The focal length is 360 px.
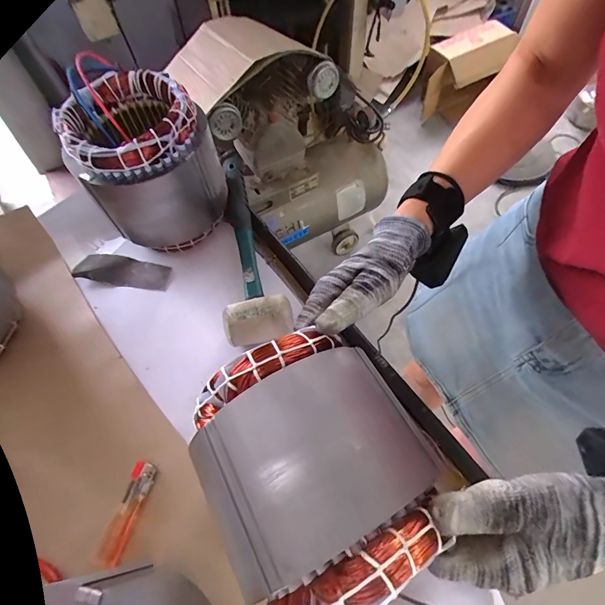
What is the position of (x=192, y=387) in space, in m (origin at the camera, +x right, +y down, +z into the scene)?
(-0.118, 0.092, 0.391)

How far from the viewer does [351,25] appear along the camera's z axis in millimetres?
1260

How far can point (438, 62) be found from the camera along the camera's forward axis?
5.561ft

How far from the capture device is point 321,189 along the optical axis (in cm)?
119.0

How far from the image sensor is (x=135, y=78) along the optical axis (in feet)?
1.335

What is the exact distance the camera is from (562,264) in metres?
0.311

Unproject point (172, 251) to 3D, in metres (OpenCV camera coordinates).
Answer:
(-0.167, -0.065, 0.467)

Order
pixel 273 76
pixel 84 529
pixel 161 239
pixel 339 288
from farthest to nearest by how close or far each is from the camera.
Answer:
pixel 273 76, pixel 161 239, pixel 84 529, pixel 339 288

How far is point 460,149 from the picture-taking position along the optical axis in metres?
0.325

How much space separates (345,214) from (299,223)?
0.168 meters

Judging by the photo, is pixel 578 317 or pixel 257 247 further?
pixel 257 247

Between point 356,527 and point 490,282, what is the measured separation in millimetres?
351

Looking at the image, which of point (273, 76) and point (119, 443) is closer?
point (119, 443)

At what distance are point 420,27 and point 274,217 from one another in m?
1.639

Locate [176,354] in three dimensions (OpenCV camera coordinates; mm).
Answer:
(-142, 58, 407)

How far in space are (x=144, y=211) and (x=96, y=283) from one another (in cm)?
12.5

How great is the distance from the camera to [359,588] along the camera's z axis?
184 millimetres

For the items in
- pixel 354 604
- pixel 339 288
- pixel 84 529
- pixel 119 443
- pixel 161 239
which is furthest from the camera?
pixel 161 239

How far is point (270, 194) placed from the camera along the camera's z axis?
106.0 cm

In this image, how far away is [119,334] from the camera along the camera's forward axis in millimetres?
424

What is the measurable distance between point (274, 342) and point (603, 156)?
260 mm

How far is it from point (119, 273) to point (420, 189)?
1.212 ft

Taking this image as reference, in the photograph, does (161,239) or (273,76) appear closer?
(161,239)
